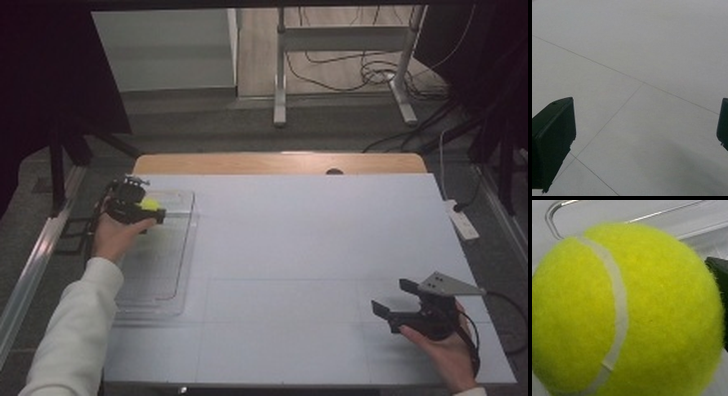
Operator: I'd like the distance from the camera to the yellow tennis ball near (622, 327).
Robot: 7.2 centimetres.
Operator: closest to cam between the spot at pixel (538, 222) and the spot at pixel (569, 395)?
Robot: The spot at pixel (569, 395).
Operator: Depth to the spot at pixel (687, 267), please.
Robot: 8.4 centimetres.
Operator: Could you work out the distance between the yellow tennis ball near (622, 327) and the spot at pixel (552, 221)?
Robot: 12.9 centimetres.
Operator: how much further back is the spot at pixel (565, 212) compared to the spot at pixel (581, 387)
Robot: 9.7 centimetres.
Operator: The spot at pixel (686, 361) and the spot at pixel (581, 387): distance?
Robot: 3.2 centimetres.
